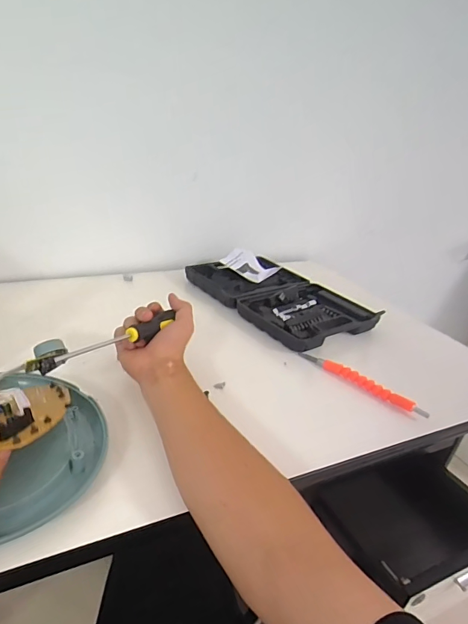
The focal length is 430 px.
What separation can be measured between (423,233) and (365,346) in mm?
429

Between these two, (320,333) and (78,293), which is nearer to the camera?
(320,333)

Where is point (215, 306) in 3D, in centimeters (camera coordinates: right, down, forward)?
(-3.4, -0.8, 78.2)

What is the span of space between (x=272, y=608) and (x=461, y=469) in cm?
144.1

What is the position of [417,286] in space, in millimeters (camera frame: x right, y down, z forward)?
(454, -58, 1123)

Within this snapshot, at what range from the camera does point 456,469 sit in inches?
58.68

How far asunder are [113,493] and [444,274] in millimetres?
1059

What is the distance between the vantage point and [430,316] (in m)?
1.155

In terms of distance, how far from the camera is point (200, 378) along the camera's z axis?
1.943ft

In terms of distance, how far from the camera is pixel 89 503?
396 millimetres

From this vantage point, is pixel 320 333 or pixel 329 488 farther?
pixel 329 488

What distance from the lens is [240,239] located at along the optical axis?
1.127 m

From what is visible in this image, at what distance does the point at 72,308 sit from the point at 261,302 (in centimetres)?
33.6

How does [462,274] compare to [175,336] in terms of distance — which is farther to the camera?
[462,274]

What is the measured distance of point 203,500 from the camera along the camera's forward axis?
14.48 inches

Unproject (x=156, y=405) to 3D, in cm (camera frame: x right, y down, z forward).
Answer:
(-8.5, 10.3, 46.1)

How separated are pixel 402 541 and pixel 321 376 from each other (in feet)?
1.363

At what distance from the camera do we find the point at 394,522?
0.801 meters

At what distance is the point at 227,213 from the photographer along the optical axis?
111.4 cm

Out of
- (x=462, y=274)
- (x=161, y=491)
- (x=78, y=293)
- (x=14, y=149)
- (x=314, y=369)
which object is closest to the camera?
(x=161, y=491)

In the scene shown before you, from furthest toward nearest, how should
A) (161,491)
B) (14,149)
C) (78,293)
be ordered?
(14,149) > (78,293) > (161,491)

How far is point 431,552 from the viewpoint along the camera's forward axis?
763 millimetres

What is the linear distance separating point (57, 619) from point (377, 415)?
902mm
